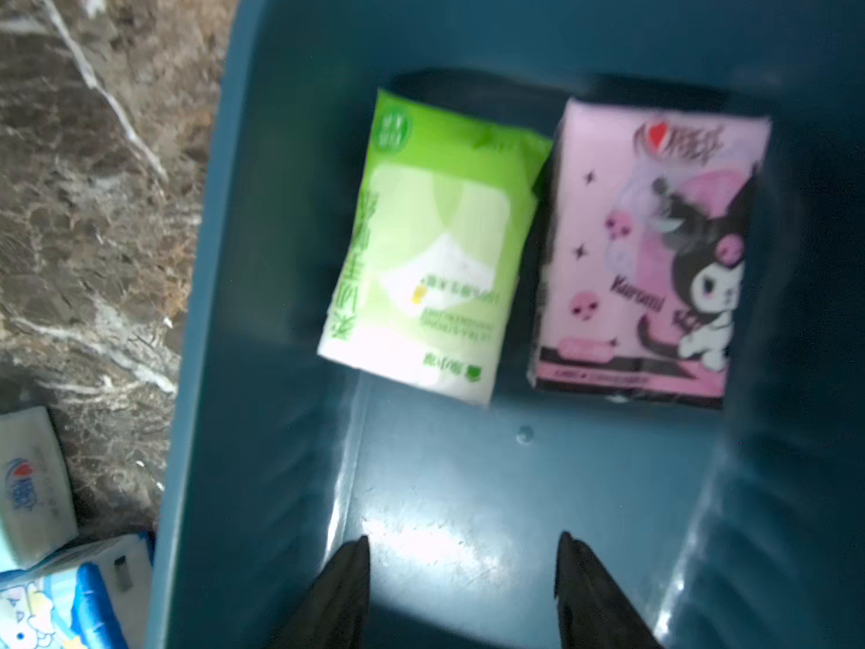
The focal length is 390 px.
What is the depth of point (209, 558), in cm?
10.0
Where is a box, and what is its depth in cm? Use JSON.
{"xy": [449, 492], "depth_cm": 14.7}
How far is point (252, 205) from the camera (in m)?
0.09
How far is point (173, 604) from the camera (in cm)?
9.1
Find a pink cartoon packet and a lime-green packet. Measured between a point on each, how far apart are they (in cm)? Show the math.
Pink cartoon packet: pixel (648, 250), depth ≈ 10.1 cm
Lime-green packet: pixel (437, 246), depth ≈ 10.6 cm
Difference across the image ≈ 5.4 cm
Depth difference = 10.6 − 10.1 = 0.5 cm
Distance = √(difference across the image² + depth difference²) = √(5.4² + 0.5²) = 5.4 cm
